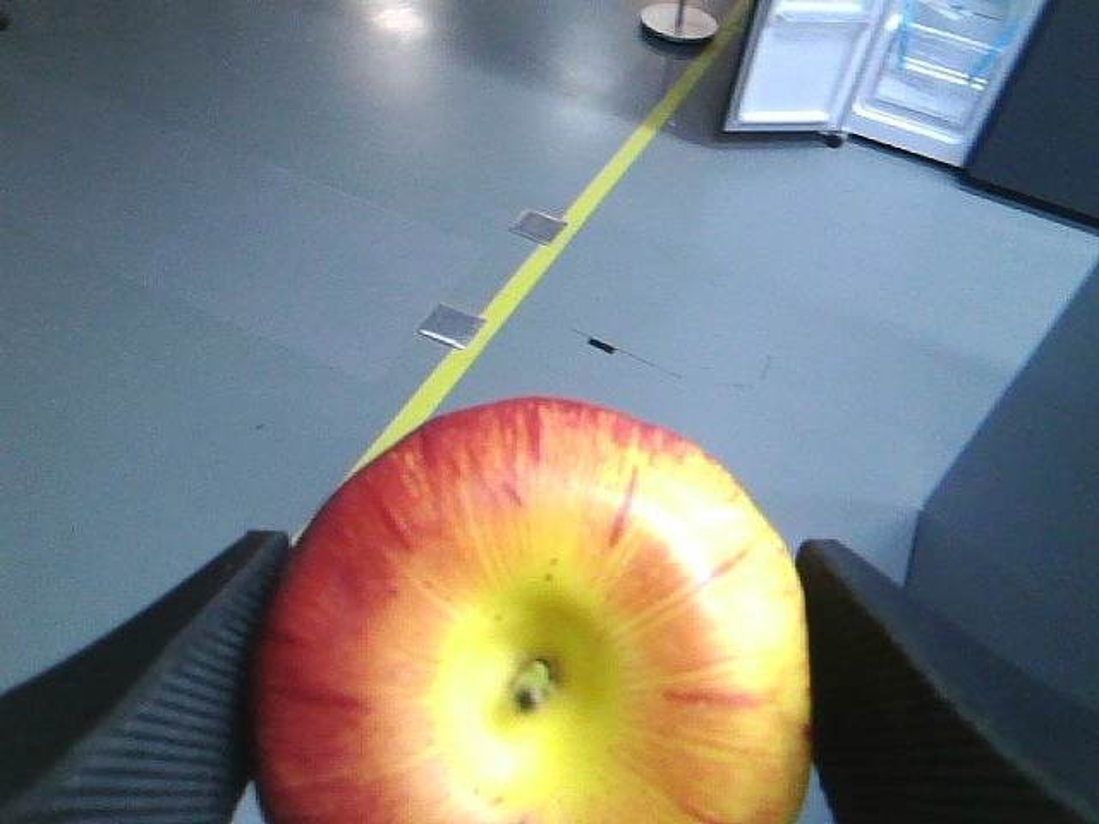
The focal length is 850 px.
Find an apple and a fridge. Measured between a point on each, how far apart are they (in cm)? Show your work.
Apple: pixel (536, 622), depth ≈ 10.5 cm
Fridge: pixel (905, 76), depth ≈ 247.7 cm
Difference across the image ≈ 139.9 cm
Depth difference = 247.7 - 10.5 = 237.2 cm
Total distance = √(difference across the image² + depth difference²) = √(139.9² + 237.2²) = 275.4 cm
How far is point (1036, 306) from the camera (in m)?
2.122
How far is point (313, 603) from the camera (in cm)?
10.3
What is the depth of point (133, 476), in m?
1.537
